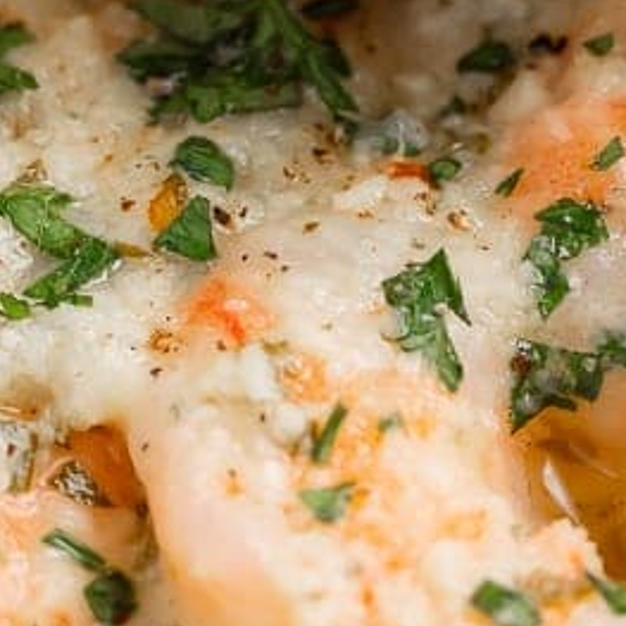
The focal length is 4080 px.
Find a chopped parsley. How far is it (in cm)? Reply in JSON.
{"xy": [236, 53], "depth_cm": 25.5}
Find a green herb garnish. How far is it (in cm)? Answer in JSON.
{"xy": [429, 315], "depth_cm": 23.3}
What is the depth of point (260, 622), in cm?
21.9
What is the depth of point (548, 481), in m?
0.233
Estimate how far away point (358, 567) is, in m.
0.220
